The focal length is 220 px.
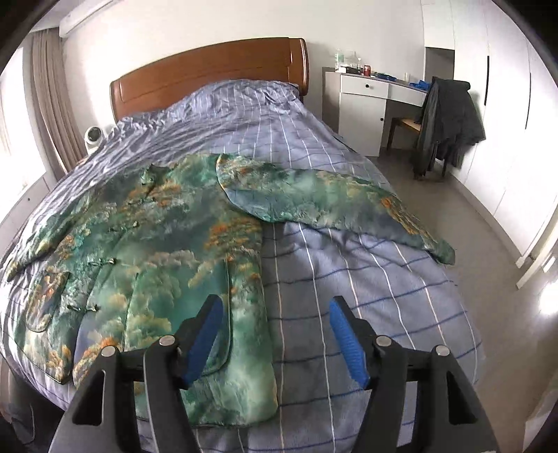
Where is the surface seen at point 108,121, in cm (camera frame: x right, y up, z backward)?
(-166.8, 121.9, -143.7)

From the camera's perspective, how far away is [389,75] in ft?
4.446

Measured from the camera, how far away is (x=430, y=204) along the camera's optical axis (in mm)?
1239

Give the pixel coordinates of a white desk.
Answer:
(362,104)

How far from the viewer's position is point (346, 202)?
1.065 feet

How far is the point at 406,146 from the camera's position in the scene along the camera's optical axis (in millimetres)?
1875

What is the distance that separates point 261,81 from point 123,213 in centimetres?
142.1

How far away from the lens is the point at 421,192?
135.3 centimetres

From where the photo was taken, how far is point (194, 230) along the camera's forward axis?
30.6cm

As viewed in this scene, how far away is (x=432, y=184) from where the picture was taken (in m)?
1.447

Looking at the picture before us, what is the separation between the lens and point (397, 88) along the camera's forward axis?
1.157 meters

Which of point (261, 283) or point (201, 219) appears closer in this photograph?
point (261, 283)

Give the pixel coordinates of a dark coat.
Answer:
(446, 118)

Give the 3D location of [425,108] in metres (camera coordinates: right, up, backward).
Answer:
(1.165, 1.005, -1.067)

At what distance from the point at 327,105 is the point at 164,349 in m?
1.984

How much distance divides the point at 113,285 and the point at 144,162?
57.5cm

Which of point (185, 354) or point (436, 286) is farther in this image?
point (436, 286)

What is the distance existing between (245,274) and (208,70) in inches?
71.51

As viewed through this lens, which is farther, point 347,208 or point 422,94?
point 422,94

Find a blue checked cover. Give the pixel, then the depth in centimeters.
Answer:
(366,278), 24.5 centimeters
